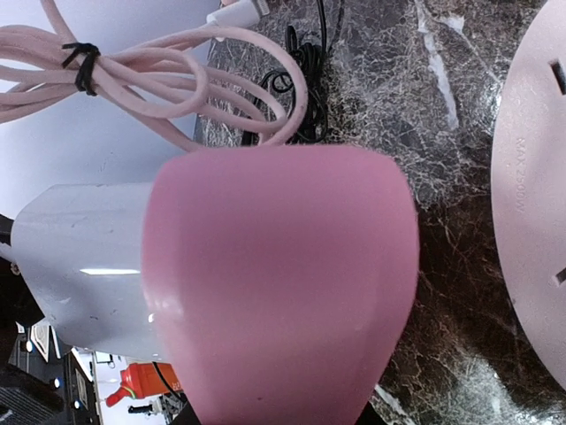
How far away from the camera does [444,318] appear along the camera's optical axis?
9.9cm

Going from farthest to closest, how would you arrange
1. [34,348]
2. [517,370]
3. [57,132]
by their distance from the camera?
[34,348], [57,132], [517,370]

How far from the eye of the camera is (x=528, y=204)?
0.164ft

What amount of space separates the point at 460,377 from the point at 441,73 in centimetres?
11.6

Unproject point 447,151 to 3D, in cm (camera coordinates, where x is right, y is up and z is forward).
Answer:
(6.3, 2.2, 9.7)

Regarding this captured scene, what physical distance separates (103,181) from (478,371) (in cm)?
56.1

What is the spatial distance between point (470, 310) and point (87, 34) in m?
0.491

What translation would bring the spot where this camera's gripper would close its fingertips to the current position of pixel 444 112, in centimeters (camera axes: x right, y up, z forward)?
(6.2, 8.9, 0.2)

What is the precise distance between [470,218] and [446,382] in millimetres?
66

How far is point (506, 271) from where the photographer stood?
0.055 metres

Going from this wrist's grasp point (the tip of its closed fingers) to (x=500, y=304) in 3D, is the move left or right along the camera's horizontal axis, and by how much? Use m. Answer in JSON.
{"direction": "right", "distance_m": 0.075}

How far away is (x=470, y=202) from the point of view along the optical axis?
9.0 centimetres

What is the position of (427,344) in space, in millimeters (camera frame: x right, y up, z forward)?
(62, -54, 105)

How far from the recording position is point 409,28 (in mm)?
104

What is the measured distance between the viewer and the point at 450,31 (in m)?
0.086

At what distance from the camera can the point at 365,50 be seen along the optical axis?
0.420 feet

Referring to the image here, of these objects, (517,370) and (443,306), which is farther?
(443,306)

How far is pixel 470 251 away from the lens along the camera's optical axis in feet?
0.296

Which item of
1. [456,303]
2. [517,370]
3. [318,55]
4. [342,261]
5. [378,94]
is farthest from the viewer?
[318,55]

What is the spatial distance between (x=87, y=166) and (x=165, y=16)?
278 millimetres

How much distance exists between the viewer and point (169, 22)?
0.354m

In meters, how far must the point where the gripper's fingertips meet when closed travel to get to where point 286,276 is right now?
0.074

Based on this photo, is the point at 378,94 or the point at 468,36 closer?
the point at 468,36

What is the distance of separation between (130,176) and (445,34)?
0.521 metres

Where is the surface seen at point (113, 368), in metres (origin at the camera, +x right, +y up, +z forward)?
(-1.821, -1.757, 2.782)

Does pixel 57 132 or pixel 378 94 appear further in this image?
pixel 57 132

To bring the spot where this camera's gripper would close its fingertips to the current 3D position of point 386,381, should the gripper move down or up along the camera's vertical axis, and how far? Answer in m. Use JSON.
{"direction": "down", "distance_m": 0.028}
